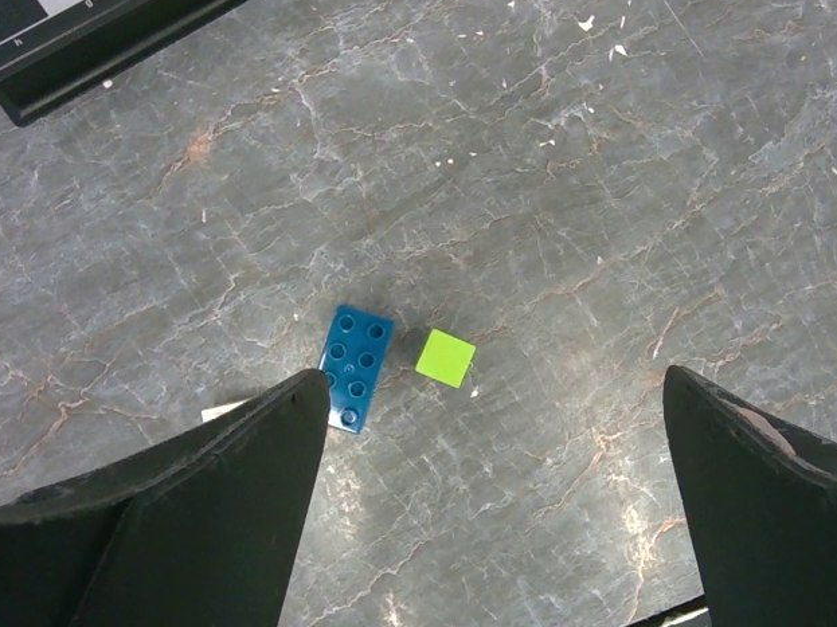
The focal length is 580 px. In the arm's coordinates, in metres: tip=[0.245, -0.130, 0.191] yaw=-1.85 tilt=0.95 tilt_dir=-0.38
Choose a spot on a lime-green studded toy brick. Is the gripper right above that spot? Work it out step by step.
Lime-green studded toy brick: pixel (446, 355)
Going straight down, the gripper lands at: (453, 361)
Offset right in the image ≈ -0.004 m
Offset up in the image ≈ 0.003 m
Image right, in the arm's axes = (cos(yaw), sin(yaw)) = (cos(-1.85), sin(-1.85)) = (-0.276, -0.961)
Image up, in the arm's axes = (-sin(yaw), cos(yaw)) = (0.961, -0.276)
Move = offset right × image right + offset up × image up = -0.004 × (-0.276, -0.961) + 0.003 × (0.961, -0.276) = (0.004, 0.003) m
Target = tip + move = (0.245, -0.130) + (0.004, 0.003) = (0.249, -0.127) m
Length of the move = √(0.004² + 0.003²) = 0.005 m
Lined up (within 0.02 m)? 0.005 < 0.02, so yes
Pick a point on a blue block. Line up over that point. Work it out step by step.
Blue block: pixel (359, 337)
Going straight down, the gripper lands at: (453, 361)
Offset right in the image ≈ -0.049 m
Offset up in the image ≈ 0.013 m
Image right, in the arm's axes = (cos(yaw), sin(yaw)) = (cos(-1.85), sin(-1.85)) = (-0.276, -0.961)
Image up, in the arm's axes = (-sin(yaw), cos(yaw)) = (0.961, -0.276)
Move = offset right × image right + offset up × image up = -0.049 × (-0.276, -0.961) + 0.013 × (0.961, -0.276) = (0.026, 0.044) m
Target = tip + move = (0.245, -0.130) + (0.026, 0.044) = (0.271, -0.086) m
Length of the move = √(0.026² + 0.044²) = 0.051 m
Lined up to begin with (within 0.02 m)? 0.051 ≥ 0.02, so no
